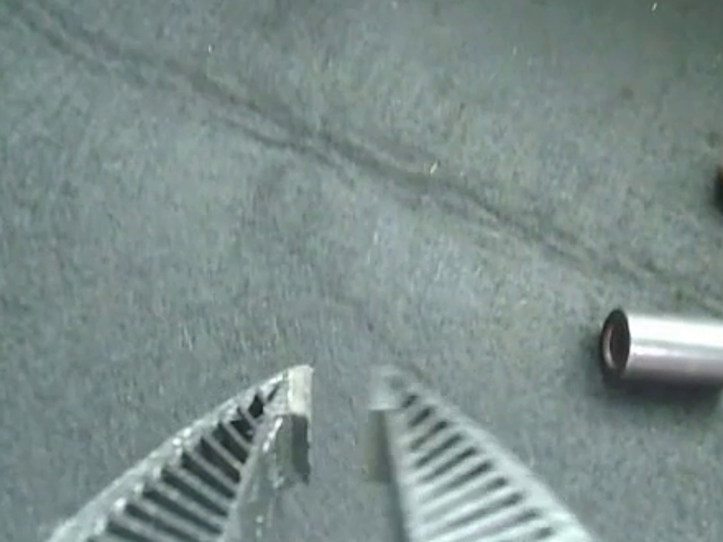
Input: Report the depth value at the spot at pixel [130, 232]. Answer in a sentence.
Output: Measured from the camera, the spot at pixel [130, 232] is 18.7cm away.
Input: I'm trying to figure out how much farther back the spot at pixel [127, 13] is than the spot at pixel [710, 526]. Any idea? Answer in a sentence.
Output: In this image, the spot at pixel [127, 13] is behind the spot at pixel [710, 526] by roughly 4.5cm.
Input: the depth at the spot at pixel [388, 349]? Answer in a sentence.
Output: Relative to the camera, the spot at pixel [388, 349] sits at a depth of 18.1cm.
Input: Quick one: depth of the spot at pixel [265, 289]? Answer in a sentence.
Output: The camera sees the spot at pixel [265, 289] at a depth of 18.4cm.
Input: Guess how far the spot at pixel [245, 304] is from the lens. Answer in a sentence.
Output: The spot at pixel [245, 304] lies at roughly 18.2cm from the camera.
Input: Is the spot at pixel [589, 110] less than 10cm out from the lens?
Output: No.
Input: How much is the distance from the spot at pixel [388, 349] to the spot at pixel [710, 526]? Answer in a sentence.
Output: Taking depth into account, the spot at pixel [388, 349] and the spot at pixel [710, 526] are 8.6cm apart.
